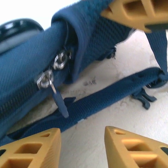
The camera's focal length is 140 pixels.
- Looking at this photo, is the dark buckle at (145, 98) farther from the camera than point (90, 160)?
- yep
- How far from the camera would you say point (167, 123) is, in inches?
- 8.8 in
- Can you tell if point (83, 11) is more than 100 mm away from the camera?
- nope
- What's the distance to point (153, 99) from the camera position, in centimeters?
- 24.9 cm
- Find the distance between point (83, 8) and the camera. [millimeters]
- 67 mm
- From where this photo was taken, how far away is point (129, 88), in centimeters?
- 22.9 cm
